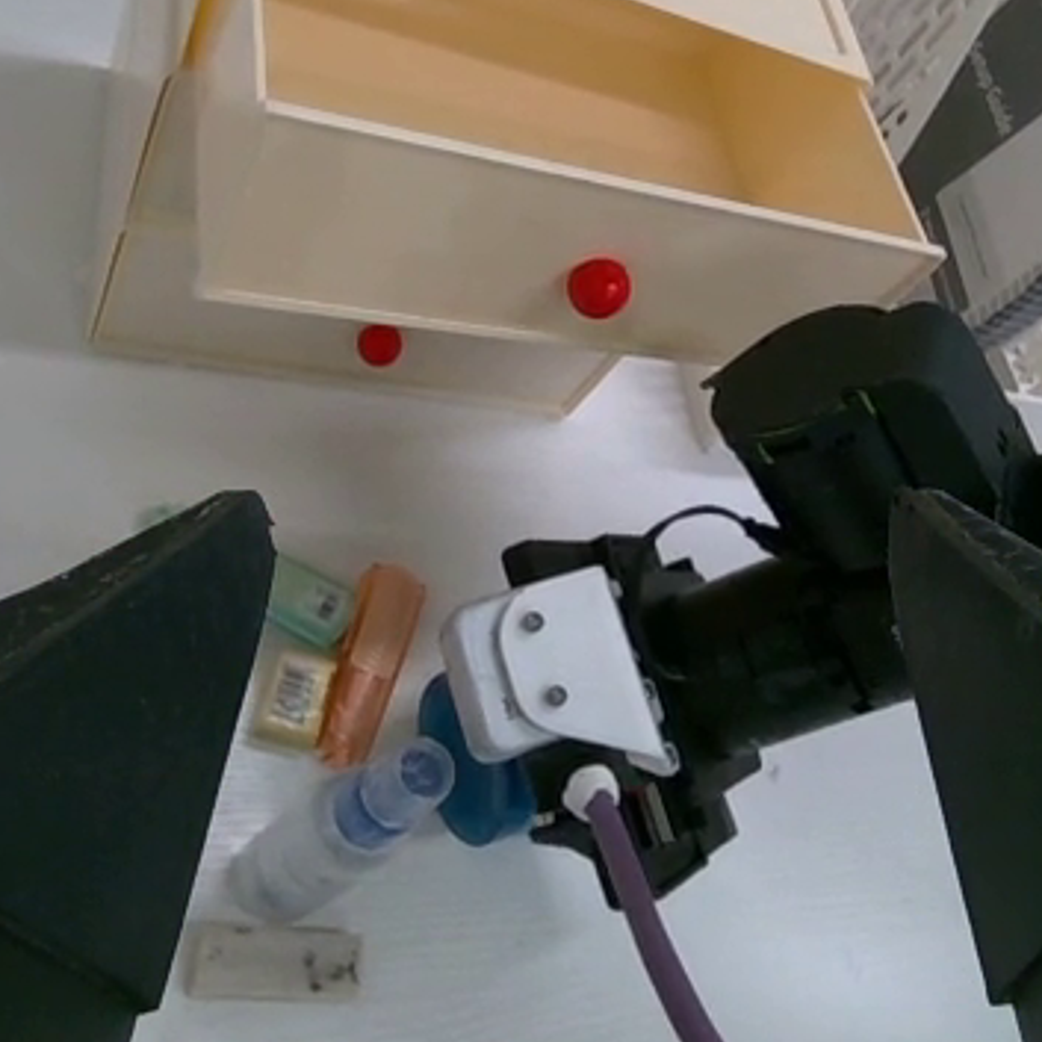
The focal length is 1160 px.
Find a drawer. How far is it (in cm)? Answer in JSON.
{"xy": [152, 314], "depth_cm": 46.1}
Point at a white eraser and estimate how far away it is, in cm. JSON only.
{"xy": [237, 960], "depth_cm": 37.5}
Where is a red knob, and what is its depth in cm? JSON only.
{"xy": [597, 281], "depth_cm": 34.1}
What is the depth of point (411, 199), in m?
0.302
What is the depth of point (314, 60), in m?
0.373
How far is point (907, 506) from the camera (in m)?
0.144
